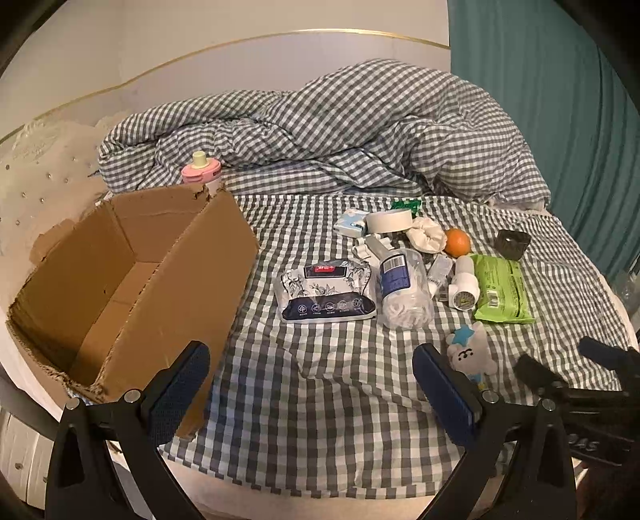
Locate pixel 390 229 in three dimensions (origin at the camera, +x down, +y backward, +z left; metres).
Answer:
(-0.071, -0.382, -0.128)

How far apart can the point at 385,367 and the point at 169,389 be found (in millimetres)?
230

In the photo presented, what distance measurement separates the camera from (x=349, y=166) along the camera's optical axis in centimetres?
52.3

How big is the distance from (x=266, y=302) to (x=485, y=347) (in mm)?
280

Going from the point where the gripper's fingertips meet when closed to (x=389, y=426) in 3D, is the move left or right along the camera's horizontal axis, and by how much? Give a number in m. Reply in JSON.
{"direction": "right", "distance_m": 0.075}

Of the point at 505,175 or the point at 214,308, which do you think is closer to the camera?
the point at 214,308

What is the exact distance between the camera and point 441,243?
362mm

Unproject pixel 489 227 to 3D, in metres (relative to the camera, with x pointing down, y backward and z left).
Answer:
(-0.093, -0.400, -0.364)

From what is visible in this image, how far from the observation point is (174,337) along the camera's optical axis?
17.4 cm

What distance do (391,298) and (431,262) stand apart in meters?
0.159

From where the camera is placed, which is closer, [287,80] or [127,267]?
[127,267]

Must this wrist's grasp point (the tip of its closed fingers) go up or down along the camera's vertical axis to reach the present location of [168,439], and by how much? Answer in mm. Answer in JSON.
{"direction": "down", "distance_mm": 22}

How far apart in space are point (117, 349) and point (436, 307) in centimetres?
35.5

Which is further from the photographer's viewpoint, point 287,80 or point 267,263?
point 287,80

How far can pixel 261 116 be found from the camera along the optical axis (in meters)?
0.478

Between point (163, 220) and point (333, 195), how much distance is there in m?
0.365

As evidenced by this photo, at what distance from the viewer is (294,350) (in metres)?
0.274

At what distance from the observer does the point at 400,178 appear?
494 mm

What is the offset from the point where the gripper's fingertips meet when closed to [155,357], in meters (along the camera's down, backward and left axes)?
(0.027, -0.019, 0.116)

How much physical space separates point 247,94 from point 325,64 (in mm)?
770

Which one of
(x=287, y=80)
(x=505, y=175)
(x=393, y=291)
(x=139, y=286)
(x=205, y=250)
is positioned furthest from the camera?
(x=287, y=80)

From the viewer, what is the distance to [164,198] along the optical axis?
0.305m

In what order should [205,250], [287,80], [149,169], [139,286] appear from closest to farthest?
[205,250], [139,286], [149,169], [287,80]

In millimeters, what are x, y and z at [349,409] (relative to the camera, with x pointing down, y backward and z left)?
(133, -214, -38)

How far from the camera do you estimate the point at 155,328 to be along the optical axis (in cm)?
15.6

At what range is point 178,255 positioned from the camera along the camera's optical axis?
194 mm

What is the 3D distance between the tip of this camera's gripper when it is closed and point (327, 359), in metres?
0.147
